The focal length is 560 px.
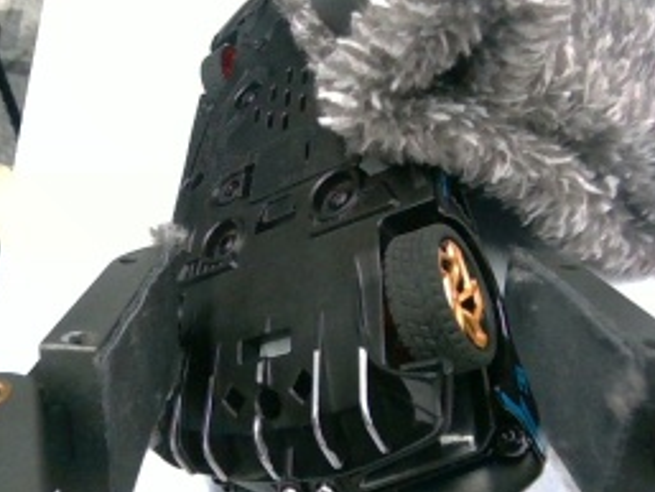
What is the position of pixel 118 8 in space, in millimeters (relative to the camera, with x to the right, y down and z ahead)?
(-80, -90, 204)

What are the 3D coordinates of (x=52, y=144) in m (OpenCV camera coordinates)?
(-0.088, -0.033, 0.170)

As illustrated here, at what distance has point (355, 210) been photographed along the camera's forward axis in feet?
0.273

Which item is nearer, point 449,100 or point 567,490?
point 449,100

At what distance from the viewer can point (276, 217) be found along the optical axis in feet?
0.300

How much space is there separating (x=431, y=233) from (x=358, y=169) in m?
0.019

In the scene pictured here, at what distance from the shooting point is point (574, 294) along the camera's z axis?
73mm

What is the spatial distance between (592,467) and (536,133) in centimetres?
6.0

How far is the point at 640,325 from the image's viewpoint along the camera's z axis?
67 mm

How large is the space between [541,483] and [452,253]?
72 mm

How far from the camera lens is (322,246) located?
0.083 m

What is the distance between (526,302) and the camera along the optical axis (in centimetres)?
8.3

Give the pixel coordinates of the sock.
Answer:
(536, 100)

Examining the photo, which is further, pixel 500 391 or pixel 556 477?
pixel 556 477

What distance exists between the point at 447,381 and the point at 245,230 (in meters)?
0.042

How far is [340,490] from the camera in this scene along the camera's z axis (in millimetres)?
73

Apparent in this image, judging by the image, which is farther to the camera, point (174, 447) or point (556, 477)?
point (556, 477)

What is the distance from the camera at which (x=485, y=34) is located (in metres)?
0.091
